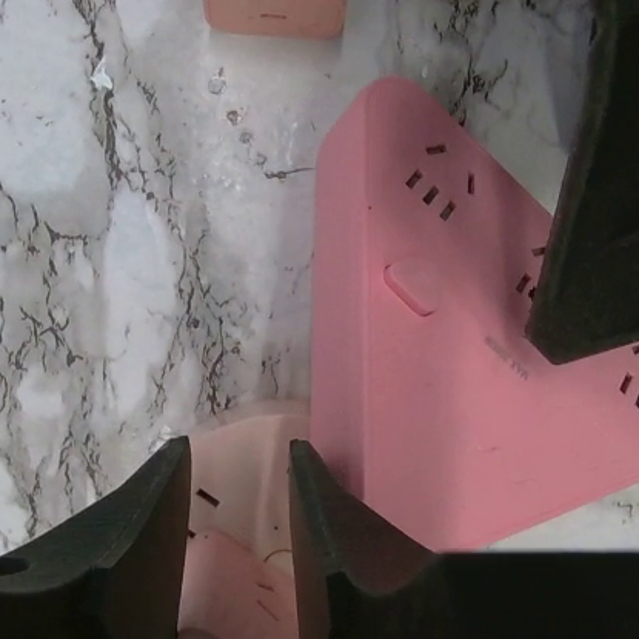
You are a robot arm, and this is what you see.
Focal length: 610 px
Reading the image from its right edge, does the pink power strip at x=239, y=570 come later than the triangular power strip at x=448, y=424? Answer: yes
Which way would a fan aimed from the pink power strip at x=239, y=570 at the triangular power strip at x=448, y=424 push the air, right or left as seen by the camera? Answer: right
